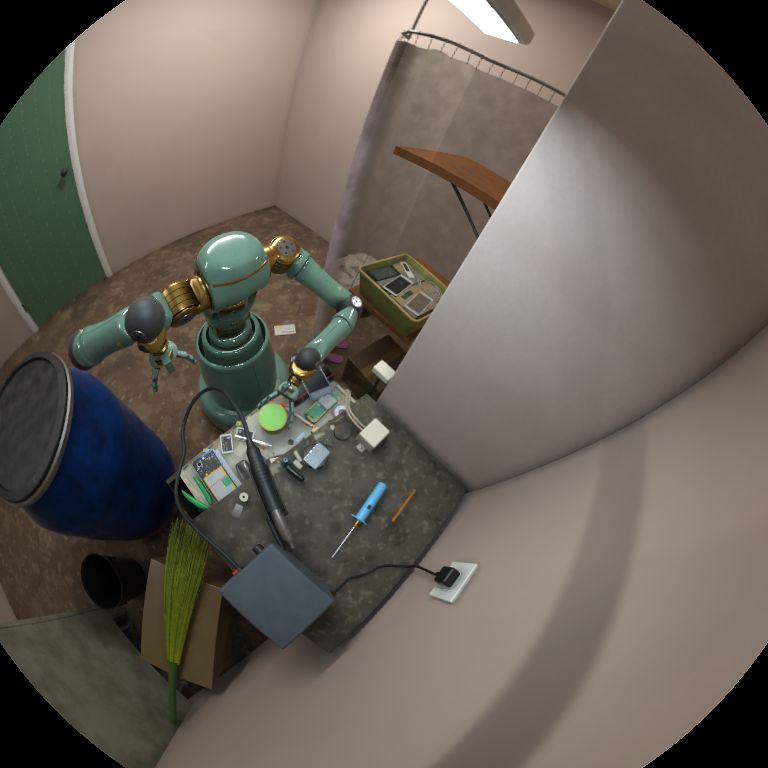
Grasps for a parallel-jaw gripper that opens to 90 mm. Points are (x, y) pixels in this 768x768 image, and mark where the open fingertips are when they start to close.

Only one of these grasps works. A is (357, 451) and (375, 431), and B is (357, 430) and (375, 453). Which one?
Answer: B

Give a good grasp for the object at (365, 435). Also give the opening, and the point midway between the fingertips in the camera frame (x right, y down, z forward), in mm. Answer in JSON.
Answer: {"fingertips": [[359, 428], [379, 448]], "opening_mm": 70, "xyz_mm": [-35, 135, 682]}

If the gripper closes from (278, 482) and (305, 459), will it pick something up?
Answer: No

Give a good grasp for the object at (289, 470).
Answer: [[281, 456], [303, 485]]

